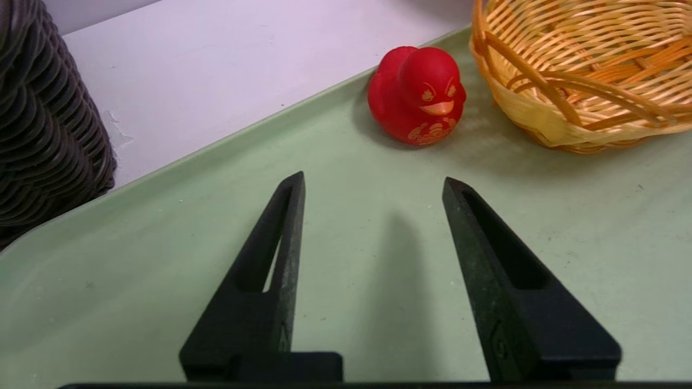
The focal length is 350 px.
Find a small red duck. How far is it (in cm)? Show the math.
Position in the image: (416, 97)
Edge pixels: (417, 47), (417, 146)
Span in pixels = 146 - 47 = 99 px
Physical span ~ 4.2 cm
Distance from the camera = focal length * physical span / span in pixels = 350 * 4.2 / 99 = 14.8 cm
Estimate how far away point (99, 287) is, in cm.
14.4
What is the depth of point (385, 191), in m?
0.160
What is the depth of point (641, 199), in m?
0.151
